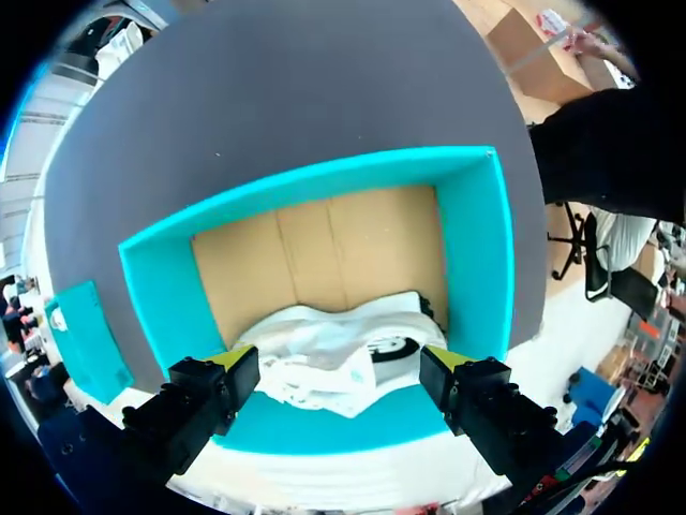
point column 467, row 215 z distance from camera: 208 mm
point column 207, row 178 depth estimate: 276 mm
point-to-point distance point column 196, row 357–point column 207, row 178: 254 mm
